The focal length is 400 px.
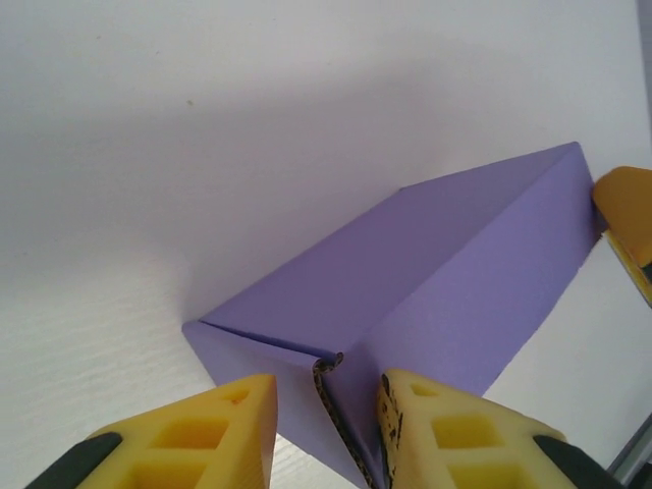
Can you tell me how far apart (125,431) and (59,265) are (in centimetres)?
9.8

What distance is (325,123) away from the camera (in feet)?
0.69

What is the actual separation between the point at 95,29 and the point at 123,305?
10.5 centimetres

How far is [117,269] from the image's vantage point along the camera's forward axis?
15.0 centimetres

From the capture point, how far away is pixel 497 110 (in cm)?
30.5

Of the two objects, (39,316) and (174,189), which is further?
(174,189)

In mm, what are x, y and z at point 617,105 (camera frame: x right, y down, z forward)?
(334, -157, 448)

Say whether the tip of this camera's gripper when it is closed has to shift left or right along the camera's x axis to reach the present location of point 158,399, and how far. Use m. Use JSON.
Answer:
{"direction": "left", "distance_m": 0.067}

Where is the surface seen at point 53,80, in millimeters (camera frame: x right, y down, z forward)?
(-96, -58, 140)

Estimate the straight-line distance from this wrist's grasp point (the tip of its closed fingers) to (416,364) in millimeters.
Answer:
23

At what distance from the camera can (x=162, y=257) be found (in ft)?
0.52

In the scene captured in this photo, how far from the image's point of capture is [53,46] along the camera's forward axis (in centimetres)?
14.1

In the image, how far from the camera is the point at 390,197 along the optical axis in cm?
22.9

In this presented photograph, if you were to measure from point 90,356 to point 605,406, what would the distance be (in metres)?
0.46

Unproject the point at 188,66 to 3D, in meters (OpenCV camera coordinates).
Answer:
(-0.057, -0.076, 0.169)

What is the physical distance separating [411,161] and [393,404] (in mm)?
194

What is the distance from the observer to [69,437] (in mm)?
139

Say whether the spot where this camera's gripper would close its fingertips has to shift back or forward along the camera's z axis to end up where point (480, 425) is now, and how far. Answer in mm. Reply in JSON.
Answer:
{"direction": "back", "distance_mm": 24}

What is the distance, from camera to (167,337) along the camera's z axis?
0.523ft

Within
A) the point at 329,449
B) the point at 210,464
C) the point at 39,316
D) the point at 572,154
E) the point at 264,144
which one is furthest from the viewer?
the point at 264,144

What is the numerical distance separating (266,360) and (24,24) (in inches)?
5.57

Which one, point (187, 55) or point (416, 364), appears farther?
point (187, 55)

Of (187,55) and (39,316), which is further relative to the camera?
(187,55)

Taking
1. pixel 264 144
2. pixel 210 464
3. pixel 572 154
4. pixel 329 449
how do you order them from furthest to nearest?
pixel 264 144 > pixel 572 154 > pixel 329 449 > pixel 210 464

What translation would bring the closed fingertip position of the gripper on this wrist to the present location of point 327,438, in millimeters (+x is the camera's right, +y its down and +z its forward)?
(-1, 12, 1)

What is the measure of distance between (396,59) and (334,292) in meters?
0.18

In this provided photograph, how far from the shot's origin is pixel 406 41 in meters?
0.25
